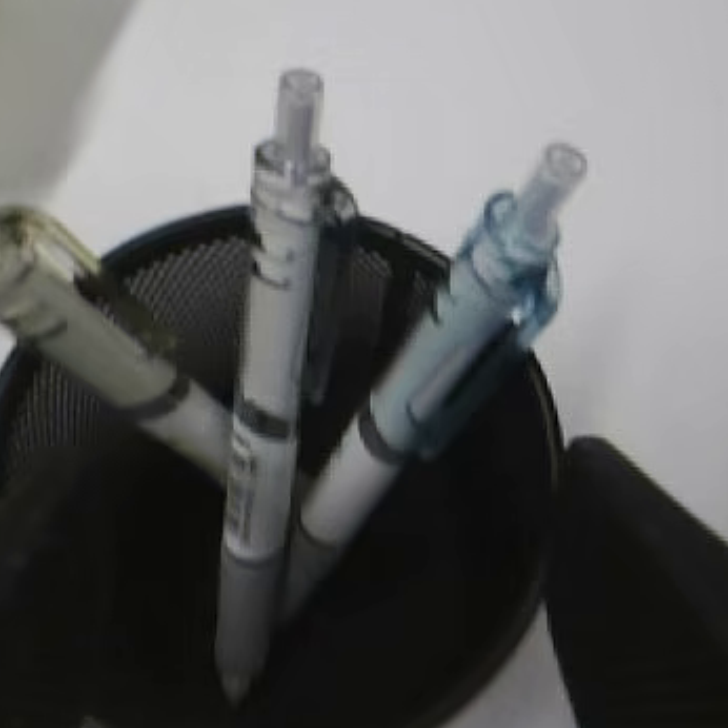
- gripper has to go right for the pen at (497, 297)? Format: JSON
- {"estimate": true}
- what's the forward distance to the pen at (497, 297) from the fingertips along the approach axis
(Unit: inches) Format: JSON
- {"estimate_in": 0.9}
